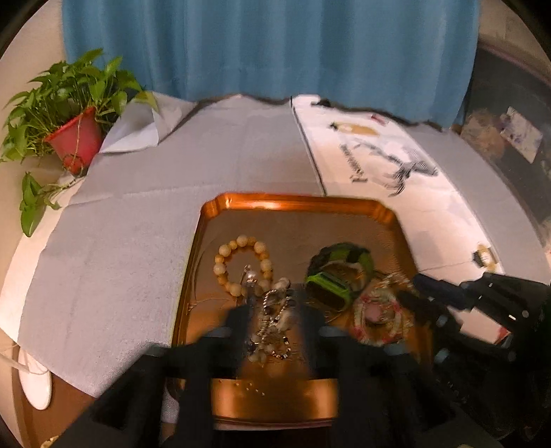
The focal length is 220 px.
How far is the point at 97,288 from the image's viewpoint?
19.6 centimetres

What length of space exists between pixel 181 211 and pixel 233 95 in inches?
18.18

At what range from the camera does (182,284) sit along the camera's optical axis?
0.197 metres

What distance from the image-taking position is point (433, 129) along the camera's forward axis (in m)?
0.577

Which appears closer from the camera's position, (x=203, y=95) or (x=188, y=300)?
(x=188, y=300)

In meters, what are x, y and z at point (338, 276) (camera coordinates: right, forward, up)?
(0.064, 0.212, -0.053)

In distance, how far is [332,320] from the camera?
0.187m

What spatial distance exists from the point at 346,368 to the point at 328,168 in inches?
12.90

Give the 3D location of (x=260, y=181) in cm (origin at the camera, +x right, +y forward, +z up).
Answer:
(-2.2, 32.1, 6.3)

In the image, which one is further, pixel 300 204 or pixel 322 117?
pixel 322 117

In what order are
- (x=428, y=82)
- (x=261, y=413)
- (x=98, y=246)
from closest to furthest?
1. (x=261, y=413)
2. (x=98, y=246)
3. (x=428, y=82)

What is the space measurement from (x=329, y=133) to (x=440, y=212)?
286mm

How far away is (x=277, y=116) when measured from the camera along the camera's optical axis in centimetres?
50.0

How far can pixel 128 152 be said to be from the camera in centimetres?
40.5

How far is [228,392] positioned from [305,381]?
0.068 meters

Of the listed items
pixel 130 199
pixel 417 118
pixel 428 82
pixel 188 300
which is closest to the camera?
pixel 188 300

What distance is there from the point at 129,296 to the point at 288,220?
213mm

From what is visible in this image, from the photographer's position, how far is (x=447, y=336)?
0.299 ft

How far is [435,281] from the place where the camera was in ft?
0.434

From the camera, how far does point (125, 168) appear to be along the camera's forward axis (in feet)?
1.187

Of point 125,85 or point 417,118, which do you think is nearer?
point 125,85

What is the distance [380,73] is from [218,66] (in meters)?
0.444

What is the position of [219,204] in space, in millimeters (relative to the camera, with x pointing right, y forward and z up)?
(-72, 275, 25)
